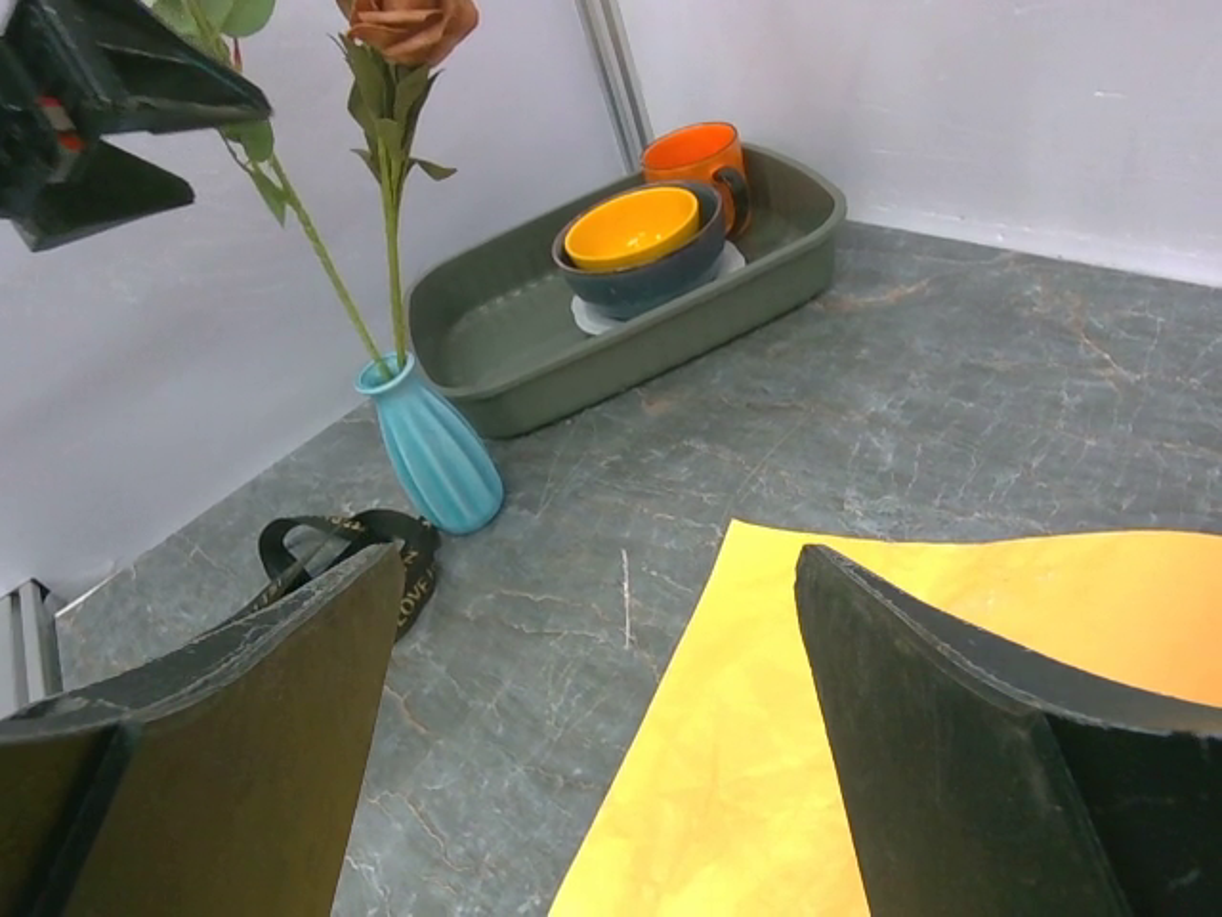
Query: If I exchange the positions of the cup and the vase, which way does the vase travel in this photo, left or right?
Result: Right
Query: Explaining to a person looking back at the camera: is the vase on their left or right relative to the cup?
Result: Right
